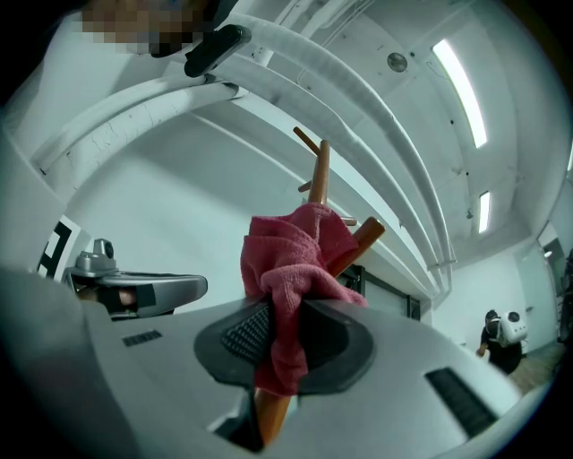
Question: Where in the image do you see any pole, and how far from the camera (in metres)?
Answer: (361, 240), 0.11 metres

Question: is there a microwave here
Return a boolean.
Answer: false

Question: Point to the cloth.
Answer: (284, 269)

